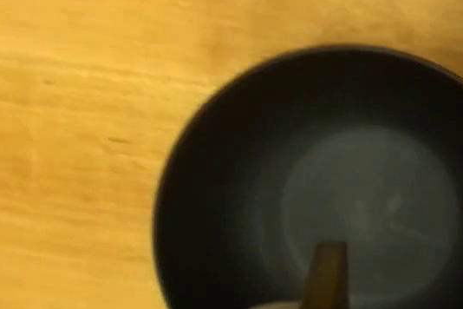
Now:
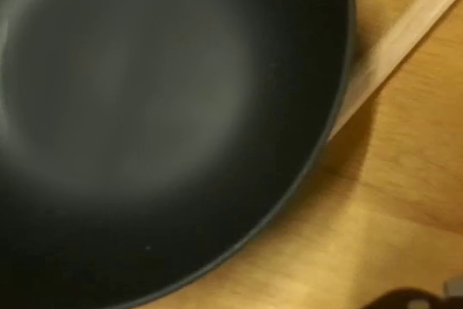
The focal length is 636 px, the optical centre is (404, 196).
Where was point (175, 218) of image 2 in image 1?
out of view
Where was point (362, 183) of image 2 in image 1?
out of view
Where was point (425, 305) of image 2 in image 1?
on the gripper
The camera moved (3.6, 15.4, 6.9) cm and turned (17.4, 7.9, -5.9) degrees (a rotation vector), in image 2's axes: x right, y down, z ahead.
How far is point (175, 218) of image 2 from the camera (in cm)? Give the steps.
Same point in image 1: out of view, so can't triangulate
Estimated depth ≈ 22.8 cm
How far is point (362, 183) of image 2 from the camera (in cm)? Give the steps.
Same point in image 1: out of view, so can't triangulate
Estimated depth ≈ 24.7 cm
